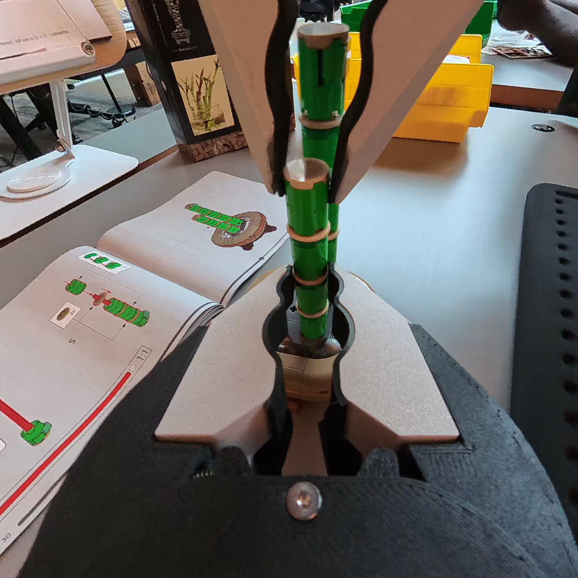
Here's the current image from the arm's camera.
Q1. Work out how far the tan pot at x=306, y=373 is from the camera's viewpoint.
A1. roughly 6.3 inches

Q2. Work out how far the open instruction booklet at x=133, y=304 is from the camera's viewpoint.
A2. roughly 10.1 inches

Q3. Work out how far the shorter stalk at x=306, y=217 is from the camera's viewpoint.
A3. roughly 4.2 inches

